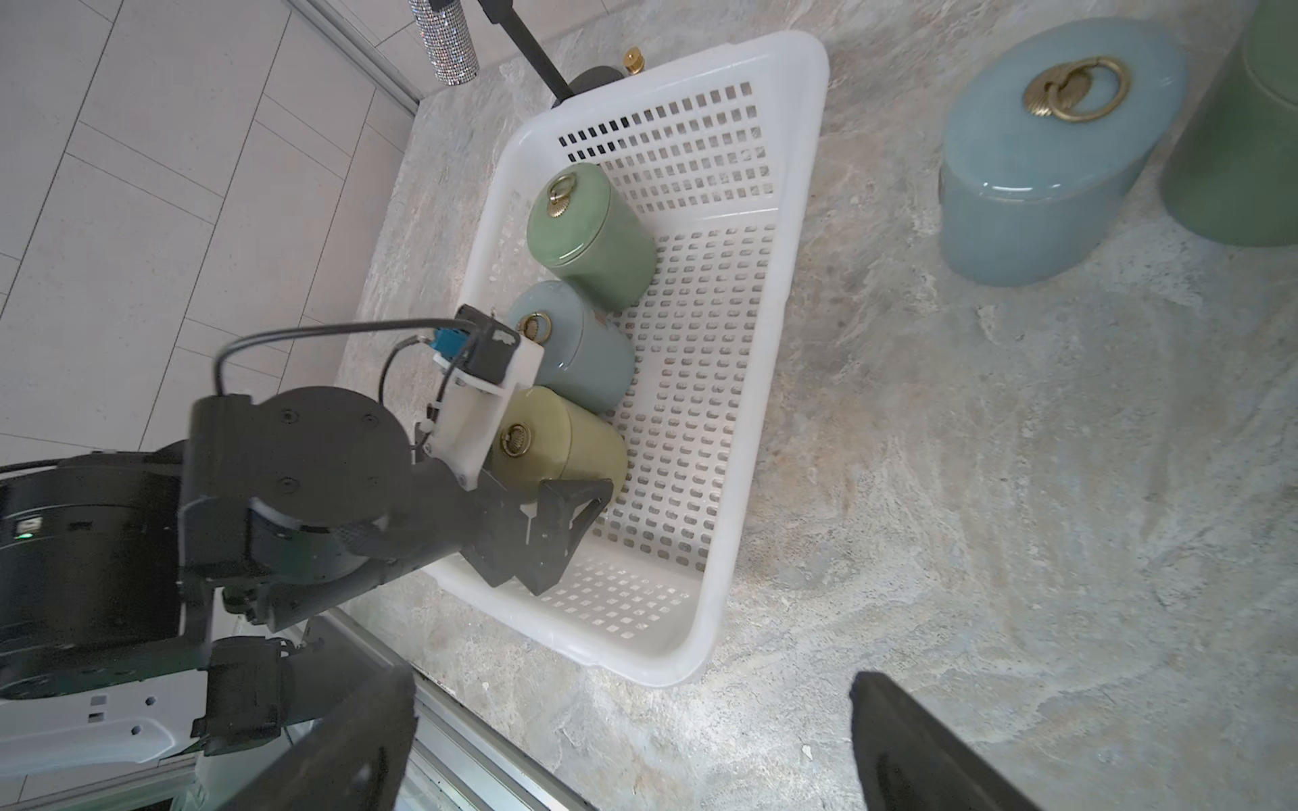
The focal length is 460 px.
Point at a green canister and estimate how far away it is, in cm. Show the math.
Pixel: (588, 238)
Opposite edges: (552, 272), (632, 211)
Size in pixels = sqrt((632 - 552)^2 + (272 - 211)^2) = 101 px
Physical size: about 7.8 cm
Distance = focal length * physical size / size in pixels = 460 * 7.8 / 101 = 35.5 cm
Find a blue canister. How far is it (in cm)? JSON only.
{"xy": [1056, 125], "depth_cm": 19.7}
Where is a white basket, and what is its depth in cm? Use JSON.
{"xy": [700, 133], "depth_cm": 32.5}
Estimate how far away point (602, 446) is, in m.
0.347
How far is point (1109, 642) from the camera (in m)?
0.221
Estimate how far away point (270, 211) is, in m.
0.668
